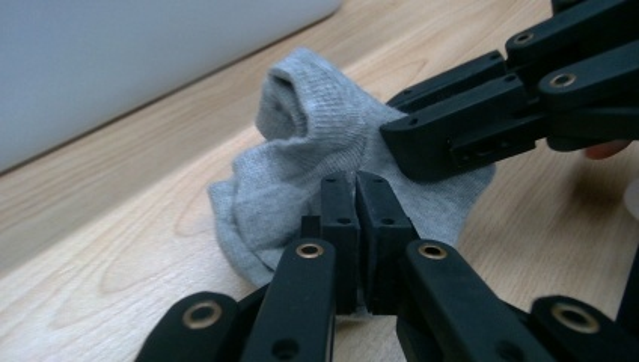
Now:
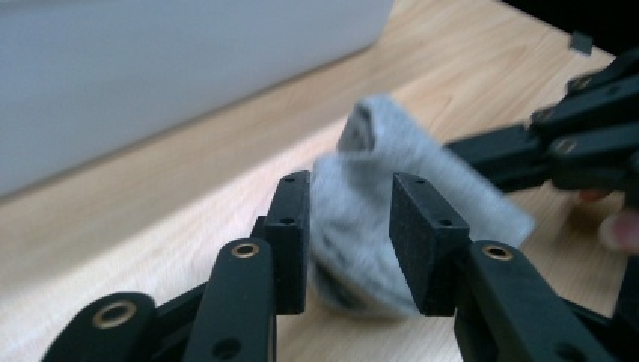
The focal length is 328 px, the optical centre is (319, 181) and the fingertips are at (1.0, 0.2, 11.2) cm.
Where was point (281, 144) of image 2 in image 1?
[221, 133]
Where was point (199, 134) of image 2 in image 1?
[127, 132]
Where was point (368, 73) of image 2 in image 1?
[330, 42]
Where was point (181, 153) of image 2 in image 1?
[104, 154]
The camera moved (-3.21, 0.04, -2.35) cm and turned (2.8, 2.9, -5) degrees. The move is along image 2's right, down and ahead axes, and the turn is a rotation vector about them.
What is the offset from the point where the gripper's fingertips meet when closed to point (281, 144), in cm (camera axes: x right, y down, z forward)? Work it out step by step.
Same point in image 1: (221, 133)
Lens distortion: small
Without the rotation = (221, 133) rotated by (-2.8, -2.9, 5) degrees = (207, 139)
Shift in x = 207 − 281 = -74 px
Pixels from centre = 207 − 319 = -112 px
Depth = (focal length × move right − pixels from centre × move ahead) / shift = (328 × (-3.21) − (-112) × (-2.35)) / (-74) = (-1052.88 − 263.2) / (-74) = -1316.08 / (-74) = 17.8 cm
Right of the camera = (x − centre x) × depth / focal length = (281 − 319) × 17.8 / 328 = -2.1 cm
Down from the camera = (y − centre y) × depth / focal length = (144 − 181) × 17.8 / 328 = -2.0 cm
Offset = (right, down, depth) − fingertips = (-2.1, -2.0, 17.8) − (1.0, 0.2, 11.2) = (-3.1, -2.2, 6.6) cm
Between the fingers? no
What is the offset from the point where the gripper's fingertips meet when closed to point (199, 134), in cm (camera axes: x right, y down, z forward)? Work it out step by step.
Same point in image 1: (127, 132)
Lens distortion: small
Without the rotation = (127, 132) rotated by (-2.8, -2.9, 5) degrees = (110, 129)
Shift in x = 110 − 199 = -89 px
Pixels from centre = 110 − 319 = -209 px
Depth = (focal length × move right − pixels from centre × move ahead) / shift = (328 × (-3.21) − (-209) × (-2.35)) / (-89) = (-1052.88 − 491.15) / (-89) = -1544.03 / (-89) = 17.3 cm
Right of the camera = (x − centre x) × depth / focal length = (199 − 319) × 17.3 / 328 = -6.3 cm
Down from the camera = (y − centre y) × depth / focal length = (134 − 181) × 17.3 / 328 = -2.5 cm
Offset = (right, down, depth) − fingertips = (-6.3, -2.5, 17.3) − (1.0, 0.2, 11.2) = (-7.3, -2.7, 6.1) cm
Between the fingers? no
